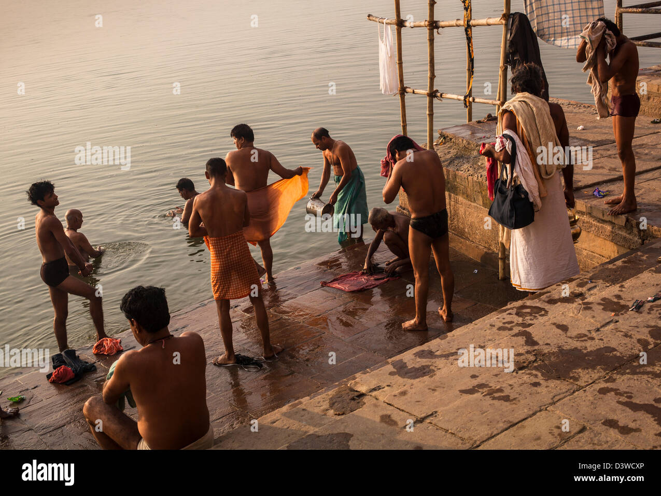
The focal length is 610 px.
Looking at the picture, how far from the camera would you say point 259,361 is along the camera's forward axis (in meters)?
5.70

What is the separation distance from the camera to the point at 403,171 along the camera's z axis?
5.44 meters

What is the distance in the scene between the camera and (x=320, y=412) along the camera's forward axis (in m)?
3.63

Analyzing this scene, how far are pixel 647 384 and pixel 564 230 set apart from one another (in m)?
1.91

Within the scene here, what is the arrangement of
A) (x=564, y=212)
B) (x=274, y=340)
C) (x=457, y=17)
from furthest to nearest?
1. (x=457, y=17)
2. (x=274, y=340)
3. (x=564, y=212)

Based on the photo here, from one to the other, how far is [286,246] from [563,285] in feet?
18.5

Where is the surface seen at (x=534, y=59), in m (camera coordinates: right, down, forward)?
(2.06, -1.90, 6.18)

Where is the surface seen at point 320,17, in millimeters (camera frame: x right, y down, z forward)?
(-589, -13083, 34940)

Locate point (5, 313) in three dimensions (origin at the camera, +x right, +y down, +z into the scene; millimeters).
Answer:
(-4422, 894, 8384)

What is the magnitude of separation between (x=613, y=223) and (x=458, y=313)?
65.4 inches

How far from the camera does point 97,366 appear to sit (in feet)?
20.1

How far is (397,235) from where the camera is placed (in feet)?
23.1

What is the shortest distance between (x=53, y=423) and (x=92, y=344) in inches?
67.2

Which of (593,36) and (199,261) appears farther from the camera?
(199,261)

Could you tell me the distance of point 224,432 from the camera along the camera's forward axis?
4710 millimetres

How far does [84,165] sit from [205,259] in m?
6.72

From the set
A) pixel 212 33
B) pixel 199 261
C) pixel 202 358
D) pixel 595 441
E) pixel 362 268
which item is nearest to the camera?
pixel 595 441

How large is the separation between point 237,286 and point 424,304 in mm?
1737

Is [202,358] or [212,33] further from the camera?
[212,33]

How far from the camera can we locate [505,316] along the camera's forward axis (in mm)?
4374

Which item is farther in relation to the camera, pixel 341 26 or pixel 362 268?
pixel 341 26

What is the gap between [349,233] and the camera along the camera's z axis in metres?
8.89

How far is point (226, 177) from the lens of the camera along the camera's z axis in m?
7.57
